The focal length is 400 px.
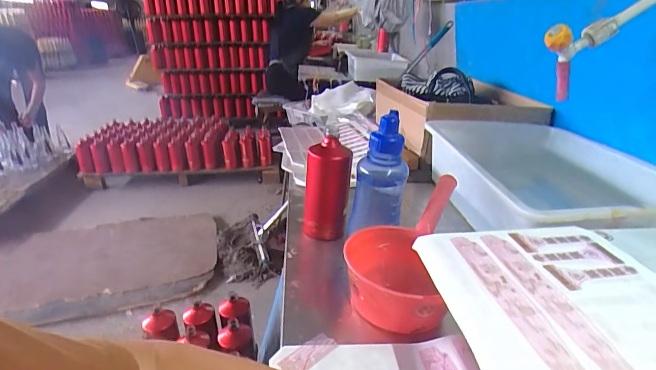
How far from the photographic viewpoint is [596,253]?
0.53 m

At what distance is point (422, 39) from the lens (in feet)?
6.02

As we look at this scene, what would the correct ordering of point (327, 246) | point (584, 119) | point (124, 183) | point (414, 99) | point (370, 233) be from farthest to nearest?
point (124, 183)
point (414, 99)
point (584, 119)
point (327, 246)
point (370, 233)

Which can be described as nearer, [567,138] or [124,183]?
[567,138]

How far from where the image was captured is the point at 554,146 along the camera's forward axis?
3.455 ft

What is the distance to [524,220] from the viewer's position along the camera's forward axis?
24.68 inches

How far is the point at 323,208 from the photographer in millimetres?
752

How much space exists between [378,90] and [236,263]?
36.48 inches

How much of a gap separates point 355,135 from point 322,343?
2.976 feet

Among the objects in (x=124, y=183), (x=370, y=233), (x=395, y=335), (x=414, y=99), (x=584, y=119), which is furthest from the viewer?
(x=124, y=183)

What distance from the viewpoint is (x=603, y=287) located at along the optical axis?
1.523 feet

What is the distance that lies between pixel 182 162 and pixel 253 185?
54.5cm

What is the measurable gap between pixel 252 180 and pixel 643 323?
230.8 cm

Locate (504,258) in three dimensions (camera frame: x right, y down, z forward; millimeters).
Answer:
(230, 96, 519)

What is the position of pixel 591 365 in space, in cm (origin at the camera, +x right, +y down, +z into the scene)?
(23.7, 16.2, 35.9)

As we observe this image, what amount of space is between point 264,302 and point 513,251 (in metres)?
1.28

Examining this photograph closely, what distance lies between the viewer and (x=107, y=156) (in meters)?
2.44

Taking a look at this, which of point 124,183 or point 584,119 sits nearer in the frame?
point 584,119

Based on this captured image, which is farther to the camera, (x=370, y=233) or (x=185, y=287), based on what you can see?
(x=185, y=287)

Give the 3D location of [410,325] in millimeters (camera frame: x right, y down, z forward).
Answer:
(109, 185, 527)

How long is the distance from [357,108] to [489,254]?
5.889 feet

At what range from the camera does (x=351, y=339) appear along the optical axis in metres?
0.53

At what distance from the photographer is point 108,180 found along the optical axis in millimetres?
2489
